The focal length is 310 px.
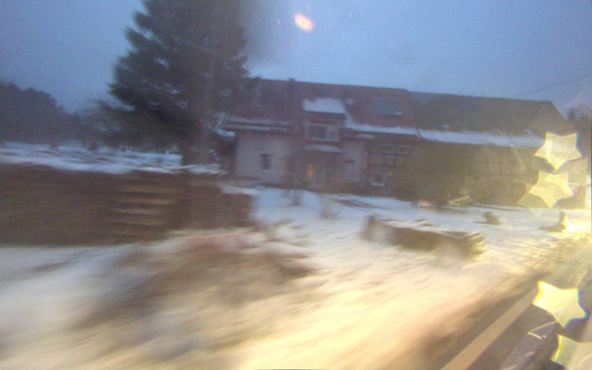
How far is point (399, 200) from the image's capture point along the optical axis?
17708 mm

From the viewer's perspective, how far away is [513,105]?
26.4 meters

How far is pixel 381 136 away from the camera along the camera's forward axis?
2279cm

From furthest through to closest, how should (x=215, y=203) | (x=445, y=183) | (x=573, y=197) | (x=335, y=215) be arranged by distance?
1. (x=573, y=197)
2. (x=445, y=183)
3. (x=335, y=215)
4. (x=215, y=203)

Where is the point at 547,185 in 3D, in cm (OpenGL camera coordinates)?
(1921, -32, -2306)

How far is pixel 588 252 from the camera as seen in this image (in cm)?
679

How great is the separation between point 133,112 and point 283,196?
13.3 m

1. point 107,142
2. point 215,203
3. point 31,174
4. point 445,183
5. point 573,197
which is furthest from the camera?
point 573,197

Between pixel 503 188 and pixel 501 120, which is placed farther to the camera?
pixel 501 120

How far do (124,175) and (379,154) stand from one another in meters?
19.5

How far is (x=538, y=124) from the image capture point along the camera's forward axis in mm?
24913

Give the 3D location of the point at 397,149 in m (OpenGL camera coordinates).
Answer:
(7.96, 2.31, -23.19)

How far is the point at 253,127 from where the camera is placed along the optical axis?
22831 mm

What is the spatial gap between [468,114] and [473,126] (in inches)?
56.1

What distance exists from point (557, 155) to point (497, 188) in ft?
16.7

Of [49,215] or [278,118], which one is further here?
[278,118]

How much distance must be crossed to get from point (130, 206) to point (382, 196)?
16539 mm

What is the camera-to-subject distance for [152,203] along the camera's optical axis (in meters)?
7.17

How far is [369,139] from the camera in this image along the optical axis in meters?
23.3

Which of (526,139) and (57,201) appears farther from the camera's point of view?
(526,139)

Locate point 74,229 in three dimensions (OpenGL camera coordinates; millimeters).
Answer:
(-4790, -1023, -6736)

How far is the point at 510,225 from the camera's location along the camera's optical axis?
9819mm

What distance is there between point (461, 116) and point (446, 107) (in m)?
1.44
